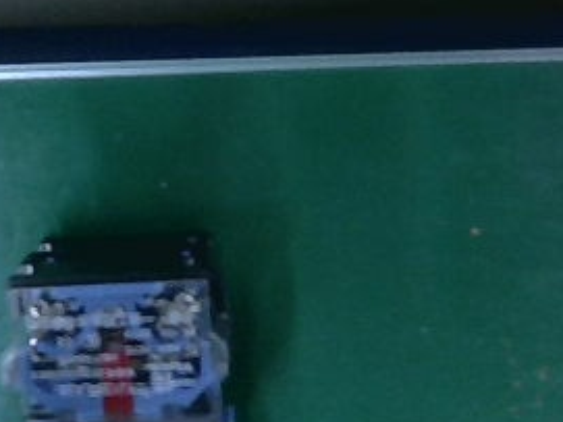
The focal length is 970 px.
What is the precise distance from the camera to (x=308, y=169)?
0.178m

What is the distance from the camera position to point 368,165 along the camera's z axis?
0.179 meters

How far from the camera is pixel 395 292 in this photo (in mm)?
186

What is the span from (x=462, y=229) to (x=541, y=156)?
0.062 ft

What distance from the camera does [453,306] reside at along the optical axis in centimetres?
18.7

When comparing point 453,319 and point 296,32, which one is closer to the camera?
point 453,319

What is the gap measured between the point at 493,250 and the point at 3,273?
9.2 centimetres

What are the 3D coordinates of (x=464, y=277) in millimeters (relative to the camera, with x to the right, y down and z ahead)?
(34, 12, 185)

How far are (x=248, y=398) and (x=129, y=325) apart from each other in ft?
0.106

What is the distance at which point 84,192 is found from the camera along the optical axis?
0.178 meters

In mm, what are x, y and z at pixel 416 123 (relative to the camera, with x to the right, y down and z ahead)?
(24, -16, 177)

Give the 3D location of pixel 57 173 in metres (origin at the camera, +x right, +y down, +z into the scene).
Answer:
(-0.042, -0.007, 0.177)

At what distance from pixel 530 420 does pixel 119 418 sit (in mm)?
79

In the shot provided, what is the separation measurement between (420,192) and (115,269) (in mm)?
57

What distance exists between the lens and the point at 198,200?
0.179m

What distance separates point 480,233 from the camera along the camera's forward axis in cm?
18.3

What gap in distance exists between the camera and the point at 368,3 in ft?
0.776

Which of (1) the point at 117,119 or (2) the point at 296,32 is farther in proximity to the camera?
(2) the point at 296,32

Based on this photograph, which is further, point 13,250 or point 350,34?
point 350,34

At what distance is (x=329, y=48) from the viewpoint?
0.238m

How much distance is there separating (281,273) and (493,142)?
0.148 feet
